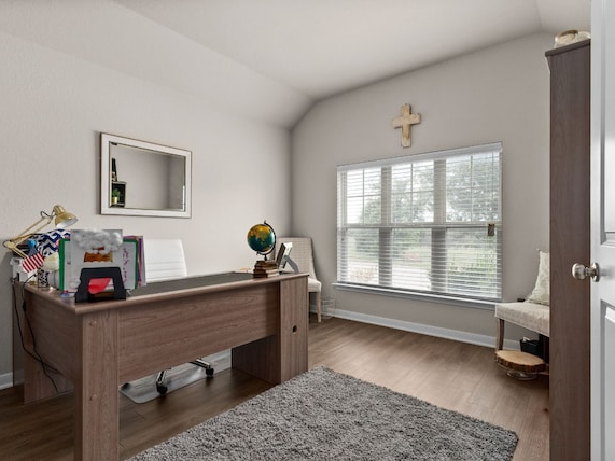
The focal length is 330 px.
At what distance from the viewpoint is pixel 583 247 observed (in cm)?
131

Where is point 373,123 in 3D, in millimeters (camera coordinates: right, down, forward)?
(762, -1245, 3884)

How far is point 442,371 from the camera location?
2589 mm

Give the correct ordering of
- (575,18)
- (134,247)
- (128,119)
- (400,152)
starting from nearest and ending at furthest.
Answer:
(134,247) → (575,18) → (128,119) → (400,152)

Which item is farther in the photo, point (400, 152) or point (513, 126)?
point (400, 152)

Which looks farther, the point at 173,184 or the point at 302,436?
the point at 173,184

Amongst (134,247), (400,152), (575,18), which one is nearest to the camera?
(134,247)

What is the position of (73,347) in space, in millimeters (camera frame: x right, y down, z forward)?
(-1047, 523, 1499)

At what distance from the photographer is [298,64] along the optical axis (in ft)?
11.3

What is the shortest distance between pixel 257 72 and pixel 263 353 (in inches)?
112

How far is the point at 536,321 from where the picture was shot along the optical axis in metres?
2.40

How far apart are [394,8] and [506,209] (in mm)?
1967

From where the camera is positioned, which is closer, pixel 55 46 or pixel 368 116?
pixel 55 46

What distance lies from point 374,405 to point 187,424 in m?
1.08

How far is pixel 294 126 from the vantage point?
4.63 m

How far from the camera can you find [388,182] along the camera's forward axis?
3.81 meters

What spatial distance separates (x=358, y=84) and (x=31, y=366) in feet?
12.8

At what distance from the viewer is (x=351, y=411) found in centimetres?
196

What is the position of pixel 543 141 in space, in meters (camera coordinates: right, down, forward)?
(2.02, -0.76, 2.87)

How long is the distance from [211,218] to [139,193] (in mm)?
798

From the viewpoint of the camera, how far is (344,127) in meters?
4.14

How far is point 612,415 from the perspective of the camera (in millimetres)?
916

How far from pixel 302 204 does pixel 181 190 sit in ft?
5.55
